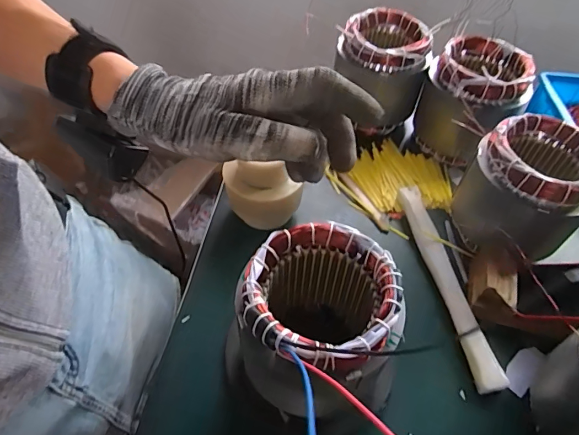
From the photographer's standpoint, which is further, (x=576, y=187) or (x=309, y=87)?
(x=576, y=187)

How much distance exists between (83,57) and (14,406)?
0.272 meters

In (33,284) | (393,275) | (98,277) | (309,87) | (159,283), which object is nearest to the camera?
(309,87)

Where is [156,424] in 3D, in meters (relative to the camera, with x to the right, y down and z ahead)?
(-0.152, 0.237, 0.488)

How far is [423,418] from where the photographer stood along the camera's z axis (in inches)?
18.69

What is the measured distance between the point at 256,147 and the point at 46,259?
226 millimetres

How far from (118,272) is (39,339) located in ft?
0.549

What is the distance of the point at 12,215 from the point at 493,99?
2.001 feet

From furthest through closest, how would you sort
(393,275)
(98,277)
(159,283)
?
(159,283), (98,277), (393,275)

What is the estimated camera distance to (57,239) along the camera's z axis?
372mm

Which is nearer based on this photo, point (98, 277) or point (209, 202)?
point (98, 277)

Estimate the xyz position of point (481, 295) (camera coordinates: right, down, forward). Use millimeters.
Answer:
(238, 96, 526)

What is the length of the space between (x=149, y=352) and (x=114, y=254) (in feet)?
0.482

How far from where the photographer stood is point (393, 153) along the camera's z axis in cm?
72.4

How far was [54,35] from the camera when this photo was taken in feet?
0.905

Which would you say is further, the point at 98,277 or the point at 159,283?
the point at 159,283

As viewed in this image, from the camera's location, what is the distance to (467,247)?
60.5 centimetres

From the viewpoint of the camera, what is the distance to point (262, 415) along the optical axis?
0.471 m

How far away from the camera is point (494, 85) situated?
607mm

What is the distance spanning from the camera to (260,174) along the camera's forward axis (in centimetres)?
55.6

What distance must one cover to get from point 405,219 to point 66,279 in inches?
18.06

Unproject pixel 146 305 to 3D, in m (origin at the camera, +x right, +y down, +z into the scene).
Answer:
(-0.190, 0.117, 0.563)

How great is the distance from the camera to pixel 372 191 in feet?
2.214
